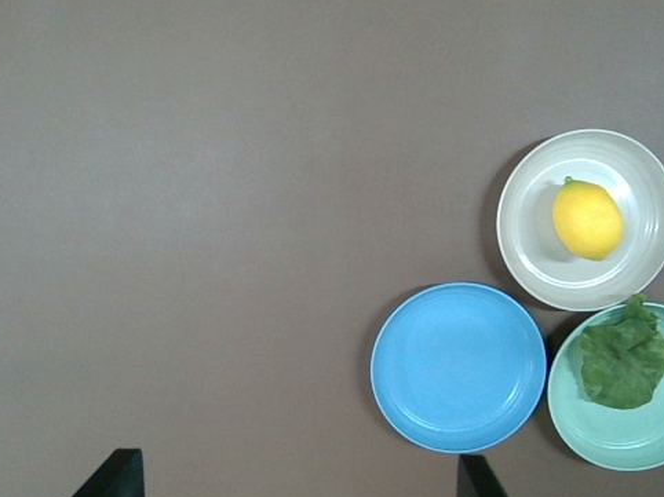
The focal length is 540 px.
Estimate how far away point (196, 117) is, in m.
0.596
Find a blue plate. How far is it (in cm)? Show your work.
Location: (458, 362)
Endpoints: (371, 367), (544, 367)
Size in pixels = 544 - 371 = 173 px
Physical size ≈ 19.5 cm
Distance from the camera = focal length * physical size / size in pixels = 540 * 19.5 / 173 = 60.9 cm
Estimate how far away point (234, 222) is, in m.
0.608
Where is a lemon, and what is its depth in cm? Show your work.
Location: (588, 223)
Endpoints: (553, 208), (622, 232)
Size in pixels = sqrt((622 - 553)^2 + (232 - 208)^2) = 73 px
Physical size ≈ 7.1 cm
Distance from the camera = focal length * physical size / size in pixels = 540 * 7.1 / 73 = 52.5 cm
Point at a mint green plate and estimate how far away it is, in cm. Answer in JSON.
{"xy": [641, 438], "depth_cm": 61.9}
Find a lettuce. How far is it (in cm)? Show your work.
Location: (626, 355)
Endpoints: (581, 378), (663, 337)
Size in pixels = sqrt((663 - 581)^2 + (378 - 337)^2) = 92 px
Physical size ≈ 10.3 cm
Distance from the camera = focal length * physical size / size in pixels = 540 * 10.3 / 92 = 60.5 cm
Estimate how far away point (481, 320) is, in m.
0.608
